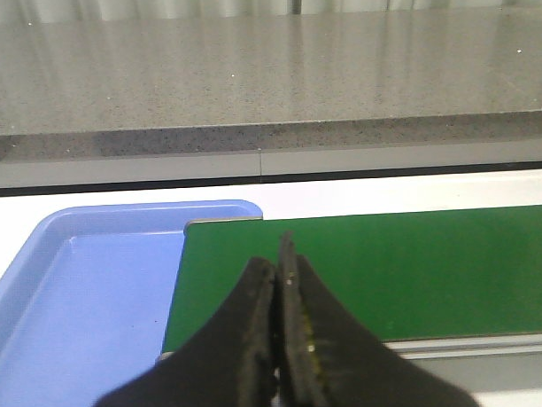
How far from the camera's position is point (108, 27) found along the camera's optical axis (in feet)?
3.354

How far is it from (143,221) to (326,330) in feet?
1.580

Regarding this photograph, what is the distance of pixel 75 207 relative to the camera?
0.535 m

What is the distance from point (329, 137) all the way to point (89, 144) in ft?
1.051

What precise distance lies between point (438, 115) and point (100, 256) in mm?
456

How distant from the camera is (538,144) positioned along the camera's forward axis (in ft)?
2.000

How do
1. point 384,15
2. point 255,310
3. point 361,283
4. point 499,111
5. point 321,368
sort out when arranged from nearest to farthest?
point 321,368, point 255,310, point 361,283, point 499,111, point 384,15

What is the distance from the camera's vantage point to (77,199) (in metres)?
0.606

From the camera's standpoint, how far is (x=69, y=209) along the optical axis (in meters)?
0.532

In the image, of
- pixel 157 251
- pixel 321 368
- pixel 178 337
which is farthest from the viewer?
pixel 157 251

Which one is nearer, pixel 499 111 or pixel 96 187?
pixel 499 111

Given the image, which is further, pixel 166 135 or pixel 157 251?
pixel 166 135

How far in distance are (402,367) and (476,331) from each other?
0.295 m

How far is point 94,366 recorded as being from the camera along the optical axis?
390mm

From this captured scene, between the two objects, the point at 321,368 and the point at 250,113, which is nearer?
the point at 321,368

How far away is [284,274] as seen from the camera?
10.6 cm

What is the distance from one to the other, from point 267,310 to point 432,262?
0.322 metres

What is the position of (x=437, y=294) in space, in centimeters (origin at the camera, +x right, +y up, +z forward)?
(13.3, -7.3, 35.2)

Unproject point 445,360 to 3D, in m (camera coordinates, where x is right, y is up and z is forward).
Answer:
(0.133, -0.120, 0.339)

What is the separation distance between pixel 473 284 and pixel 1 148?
0.582 meters

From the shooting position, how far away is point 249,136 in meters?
0.581

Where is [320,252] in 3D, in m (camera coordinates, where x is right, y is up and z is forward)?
(0.045, -0.045, 0.400)

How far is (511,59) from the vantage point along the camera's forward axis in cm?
71.1
